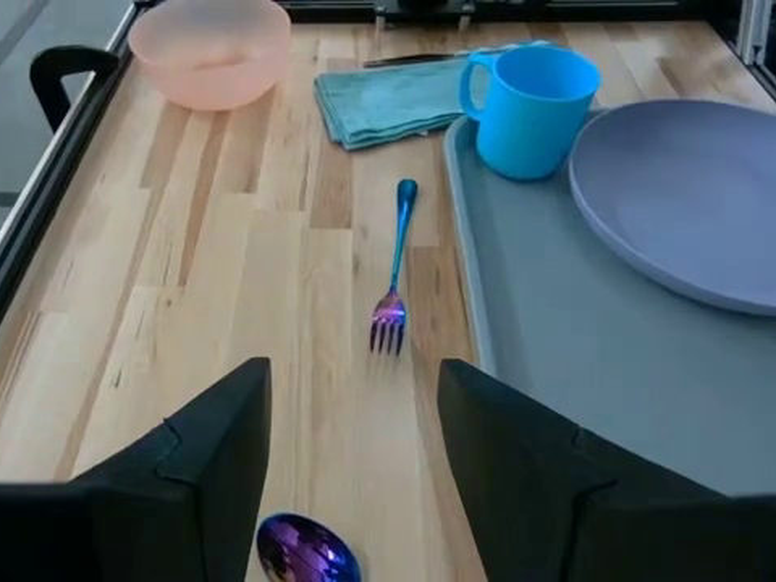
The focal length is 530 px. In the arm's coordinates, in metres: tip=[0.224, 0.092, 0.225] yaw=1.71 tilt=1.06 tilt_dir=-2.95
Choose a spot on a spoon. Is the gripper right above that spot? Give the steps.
Spoon: pixel (303, 552)
Going straight down, the gripper lands: below the picture
Error right in the picture ≈ -0.036 m
Error up in the picture ≈ 0.021 m
Picture right, in the arm's axes = (cos(yaw), sin(yaw)) = (cos(1.71), sin(1.71)) = (-0.139, 0.990)
Picture up, in the arm's axes = (-sin(yaw), cos(yaw)) = (-0.990, -0.139)
Move = error right × picture right + error up × picture up = -0.036 × (-0.139, 0.990) + 0.021 × (-0.990, -0.139) = (-0.016, -0.039) m
New position = tip + move = (0.224, 0.092) + (-0.016, -0.039) = (0.208, 0.053) m
Distance to move = √((-0.016)² + (-0.039)²) = 0.042 m
Lined up (within 0.02 m)? 0.042 ≥ 0.02, so no
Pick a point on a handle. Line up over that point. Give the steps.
Handle: pixel (406, 186)
Going straight down, the gripper lands: below the picture
Error right in the picture ≈ 0.053 m
Error up in the picture ≈ 0.336 m
Picture right, in the arm's axes = (cos(yaw), sin(yaw)) = (cos(1.71), sin(1.71)) = (-0.139, 0.990)
Picture up, in the arm's axes = (-sin(yaw), cos(yaw)) = (-0.990, -0.139)
Move = error right × picture right + error up × picture up = 0.053 × (-0.139, 0.990) + 0.336 × (-0.990, -0.139) = (-0.340, 0.006) m
New position = tip + move = (0.224, 0.092) + (-0.340, 0.006) = (-0.116, 0.098) m
Distance to move = √((-0.340)² + 0.006²) = 0.340 m
Lined up already (within 0.02 m)? 0.340 ≥ 0.02, so no
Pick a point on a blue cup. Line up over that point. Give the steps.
Blue cup: pixel (544, 130)
Going straight down, the gripper lands: below the picture
Error right in the picture ≈ 0.163 m
Error up in the picture ≈ 0.330 m
Picture right, in the arm's axes = (cos(yaw), sin(yaw)) = (cos(1.71), sin(1.71)) = (-0.139, 0.990)
Picture up, in the arm's axes = (-sin(yaw), cos(yaw)) = (-0.990, -0.139)
Move = error right × picture right + error up × picture up = 0.163 × (-0.139, 0.990) + 0.330 × (-0.990, -0.139) = (-0.349, 0.116) m
New position = tip + move = (0.224, 0.092) + (-0.349, 0.116) = (-0.125, 0.208) m
Distance to move = √((-0.349)² + 0.116²) = 0.368 m
Lined up already (within 0.02 m)? 0.368 ≥ 0.02, so no
